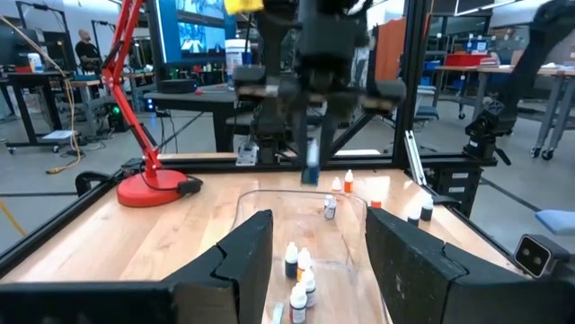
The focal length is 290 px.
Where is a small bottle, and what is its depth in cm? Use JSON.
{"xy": [292, 248], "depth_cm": 40.5}
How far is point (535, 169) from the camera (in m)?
2.899
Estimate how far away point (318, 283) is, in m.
0.386
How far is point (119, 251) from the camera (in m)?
0.445
